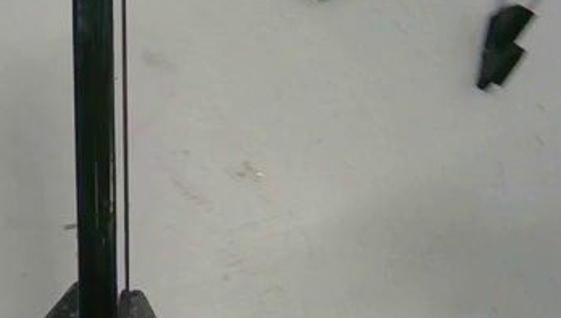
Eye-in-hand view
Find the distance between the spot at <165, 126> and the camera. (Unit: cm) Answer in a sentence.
The depth is 45.4 cm.

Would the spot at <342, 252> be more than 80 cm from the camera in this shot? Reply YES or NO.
NO

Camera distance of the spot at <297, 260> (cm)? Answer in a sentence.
I'd say 46.5 cm.

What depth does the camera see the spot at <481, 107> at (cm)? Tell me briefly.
Somewhere near 58.6 cm.

